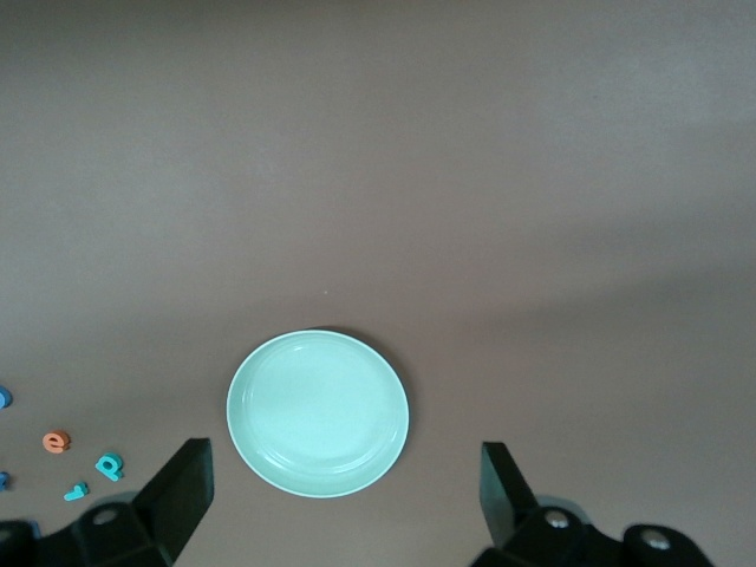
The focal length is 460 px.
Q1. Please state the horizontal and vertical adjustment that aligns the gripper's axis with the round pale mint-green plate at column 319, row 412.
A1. The in-plane displacement from the gripper axis to the round pale mint-green plate at column 319, row 412 amounts to 2.2 inches to the left and 4.9 inches down.

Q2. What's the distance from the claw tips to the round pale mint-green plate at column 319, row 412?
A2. The round pale mint-green plate lies roughly 14.3 inches from the fingertips.

